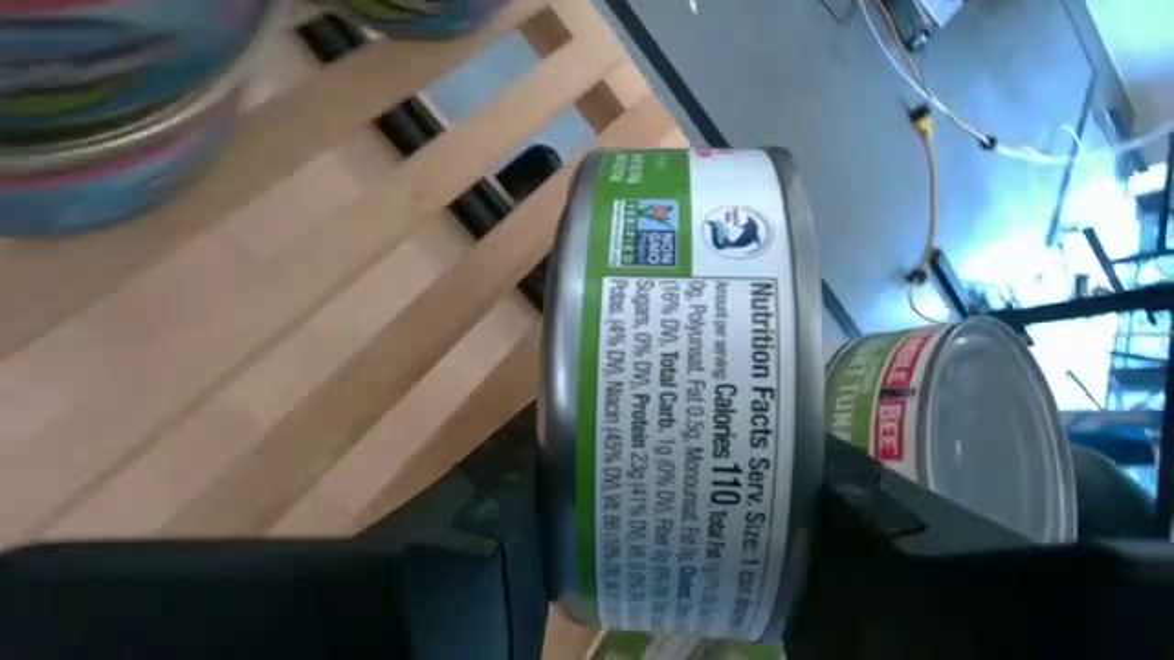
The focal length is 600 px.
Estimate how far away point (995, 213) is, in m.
2.723
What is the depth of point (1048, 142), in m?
3.133
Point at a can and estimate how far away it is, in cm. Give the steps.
Position in the image: (683, 363)
Edges: (540, 395), (820, 395)
Size in the image = 820 − 540 = 280 px
Actual size ≈ 3.4 cm
Distance from the camera = focal length × actual size ÷ size in the image = 600 × 3.4 ÷ 280 = 7.3 cm
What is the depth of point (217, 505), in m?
0.119
